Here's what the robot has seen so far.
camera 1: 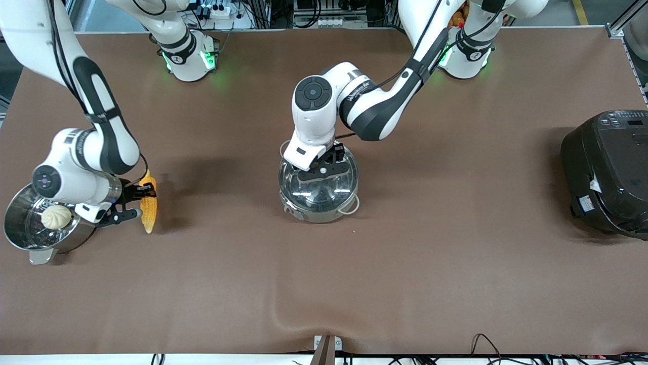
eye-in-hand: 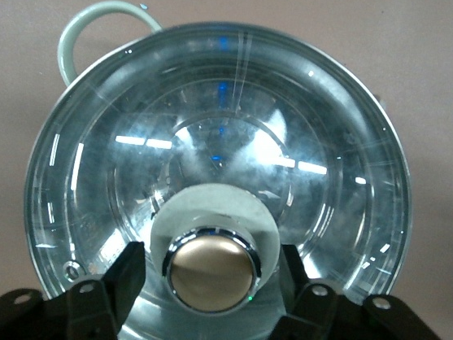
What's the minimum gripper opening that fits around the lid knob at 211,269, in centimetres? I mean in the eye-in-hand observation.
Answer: Roughly 3.8 cm.
